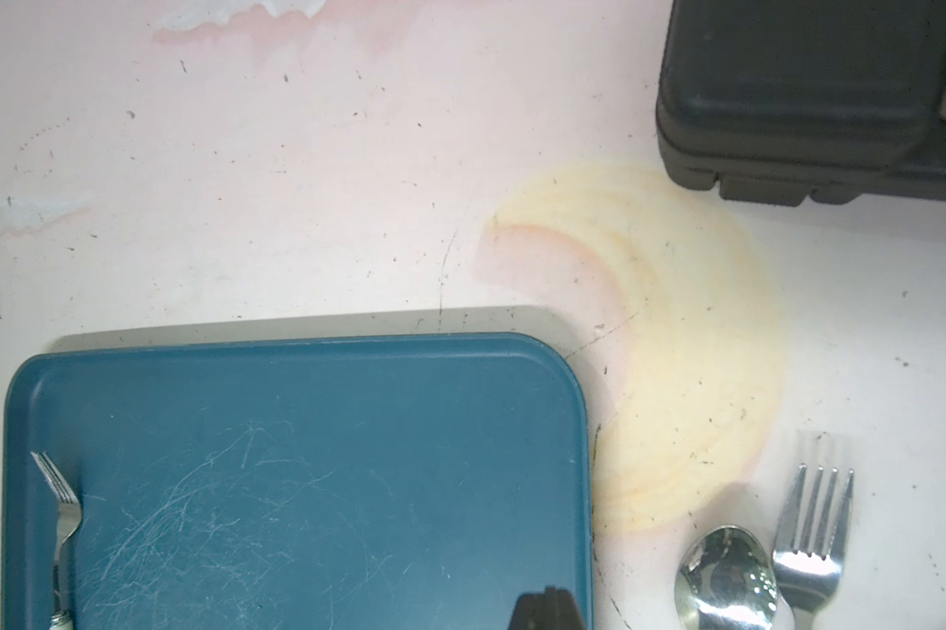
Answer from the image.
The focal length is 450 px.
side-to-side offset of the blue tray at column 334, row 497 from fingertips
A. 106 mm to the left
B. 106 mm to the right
A. 106 mm to the left
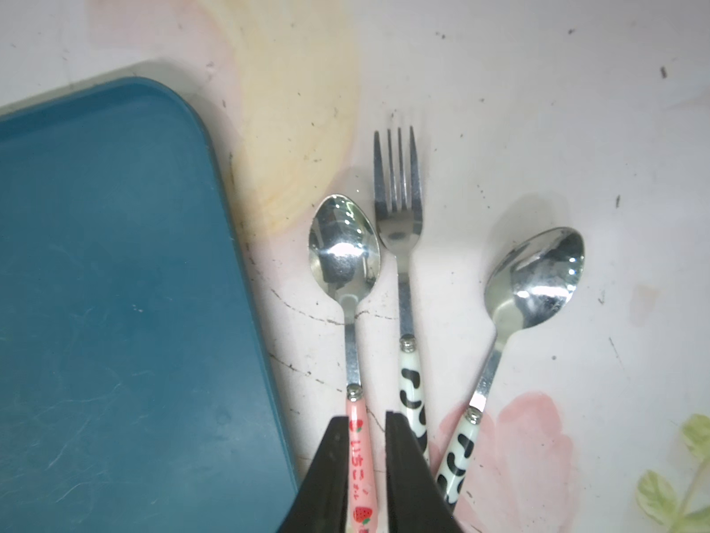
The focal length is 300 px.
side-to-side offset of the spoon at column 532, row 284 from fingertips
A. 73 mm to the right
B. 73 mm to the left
A. 73 mm to the right
